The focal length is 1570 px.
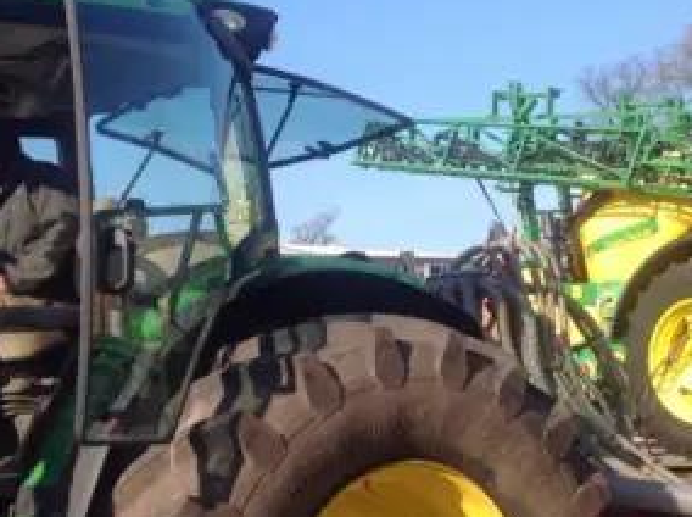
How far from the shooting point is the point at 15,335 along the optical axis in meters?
4.09

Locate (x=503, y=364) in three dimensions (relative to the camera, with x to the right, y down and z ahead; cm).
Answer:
(43, 29, 428)

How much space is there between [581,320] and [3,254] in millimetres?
3444

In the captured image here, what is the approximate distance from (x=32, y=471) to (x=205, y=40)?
1.36 metres

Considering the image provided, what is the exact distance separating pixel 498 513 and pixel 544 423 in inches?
11.1

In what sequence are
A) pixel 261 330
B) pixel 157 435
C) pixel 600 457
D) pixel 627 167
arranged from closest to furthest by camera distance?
pixel 157 435
pixel 261 330
pixel 600 457
pixel 627 167

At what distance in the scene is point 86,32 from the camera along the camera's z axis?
419 centimetres

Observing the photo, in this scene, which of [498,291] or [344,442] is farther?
[498,291]

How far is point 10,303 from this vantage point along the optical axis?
412 centimetres

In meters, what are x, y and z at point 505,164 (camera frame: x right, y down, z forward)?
(1.24, -0.73, 12.28)

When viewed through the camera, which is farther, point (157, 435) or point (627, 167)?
point (627, 167)

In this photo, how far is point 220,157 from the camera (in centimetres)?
448

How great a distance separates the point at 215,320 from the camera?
4.17 metres

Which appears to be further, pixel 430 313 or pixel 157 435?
pixel 430 313

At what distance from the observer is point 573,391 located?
21.3ft

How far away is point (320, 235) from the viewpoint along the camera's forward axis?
134ft

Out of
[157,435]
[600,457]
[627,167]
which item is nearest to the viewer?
[157,435]

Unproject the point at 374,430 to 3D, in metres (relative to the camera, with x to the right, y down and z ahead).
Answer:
(0.07, 0.43, 3.95)

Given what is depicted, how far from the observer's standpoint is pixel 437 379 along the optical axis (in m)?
4.08

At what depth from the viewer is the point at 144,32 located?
14.2ft

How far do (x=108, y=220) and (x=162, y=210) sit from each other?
0.23 meters

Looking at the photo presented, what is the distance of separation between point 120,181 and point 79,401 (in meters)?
0.64
